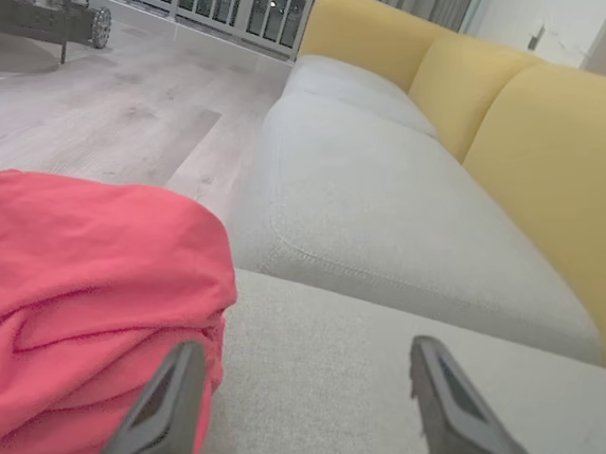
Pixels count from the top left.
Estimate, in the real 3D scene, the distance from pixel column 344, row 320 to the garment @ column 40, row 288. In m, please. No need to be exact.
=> 0.3 m
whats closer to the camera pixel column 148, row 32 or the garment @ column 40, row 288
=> The garment @ column 40, row 288
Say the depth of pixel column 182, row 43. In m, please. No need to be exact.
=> 3.8 m
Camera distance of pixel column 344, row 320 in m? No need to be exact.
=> 0.5 m
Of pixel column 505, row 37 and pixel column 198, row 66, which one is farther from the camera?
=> Pixel column 198, row 66
